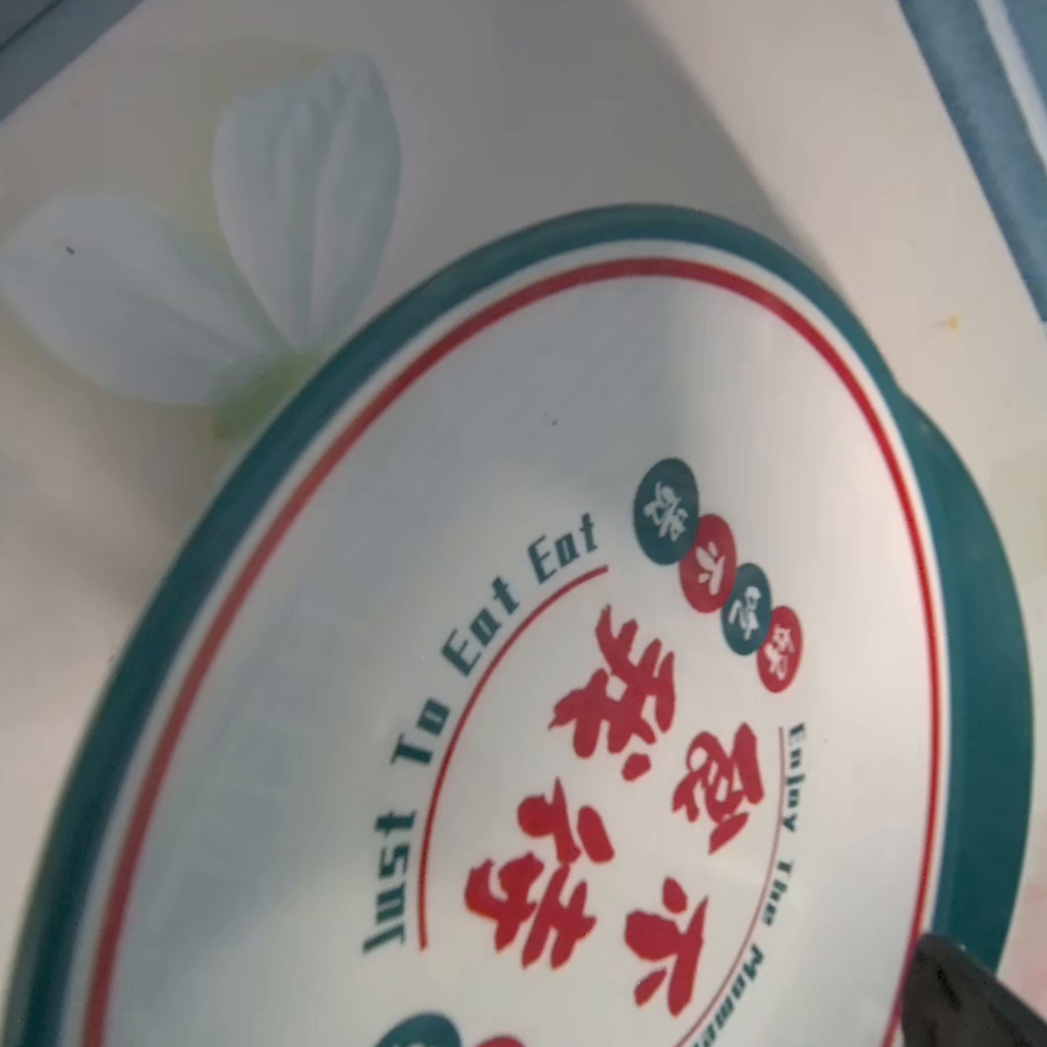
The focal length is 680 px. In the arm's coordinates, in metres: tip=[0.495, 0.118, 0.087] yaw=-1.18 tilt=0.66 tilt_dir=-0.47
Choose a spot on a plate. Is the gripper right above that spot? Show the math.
Plate: at (554, 764)
Spot straight below the gripper: (394, 793)
Gap right in the image ≈ 0.033 m
Gap up in the image ≈ 0.006 m
Image right, in the arm's axes = (cos(yaw), sin(yaw)) = (cos(-1.18), sin(-1.18)) = (0.381, -0.925)
Image up, in the arm's axes = (-sin(yaw), cos(yaw)) = (0.925, 0.381)
Move = gap right · image right + gap up · image up = 0.033 · (0.381, -0.925) + 0.006 · (0.925, 0.381) = (0.018, -0.028) m
New position = tip + move = (0.495, 0.118) + (0.018, -0.028) = (0.513, 0.090) m
Length of the move = √(0.018² + (-0.028)²) = 0.033 m
Lined up (within 0.02 m)? 0.033 ≥ 0.02, so no
